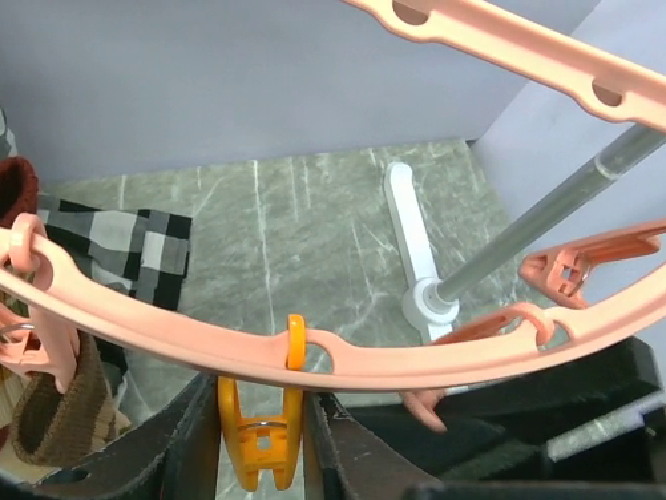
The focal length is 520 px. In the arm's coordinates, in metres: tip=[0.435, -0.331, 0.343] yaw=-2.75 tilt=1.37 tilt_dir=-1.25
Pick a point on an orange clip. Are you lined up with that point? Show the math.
Orange clip: pixel (247, 435)
Where the gripper would land if lowered vertically: (264, 384)
Offset right in the image ~ -0.006 m
Offset up in the image ~ -0.016 m
Image right, in the arm's axes = (cos(yaw), sin(yaw)) = (cos(-2.75), sin(-2.75)) = (-0.924, -0.382)
Image up, in the arm's axes = (-sin(yaw), cos(yaw)) = (0.382, -0.924)
Move = offset right * image right + offset up * image up = -0.006 * (-0.924, -0.382) + (-0.016) * (0.382, -0.924) = (-0.001, 0.017) m
New position = tip + move = (0.435, -0.331) + (-0.001, 0.017) = (0.434, -0.314) m
Distance to move = sqrt((-0.001)**2 + 0.017**2) = 0.017 m
Lined up (within 0.02 m)? 0.017 < 0.02, so yes
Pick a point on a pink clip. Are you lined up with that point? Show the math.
Pink clip: pixel (8, 345)
Where the gripper would land if lowered vertically: (264, 384)
Offset right in the image ~ -0.068 m
Offset up in the image ~ 0.002 m
Image right, in the arm's axes = (cos(yaw), sin(yaw)) = (cos(-2.75), sin(-2.75)) = (-0.924, -0.382)
Image up, in the arm's axes = (-sin(yaw), cos(yaw)) = (0.382, -0.924)
Move = offset right * image right + offset up * image up = -0.068 * (-0.924, -0.382) + 0.002 * (0.382, -0.924) = (0.064, 0.024) m
New position = tip + move = (0.435, -0.331) + (0.064, 0.024) = (0.499, -0.307) m
Distance to move = sqrt(0.064**2 + 0.024**2) = 0.068 m
Lined up (within 0.02 m)? 0.068 >= 0.02, so no
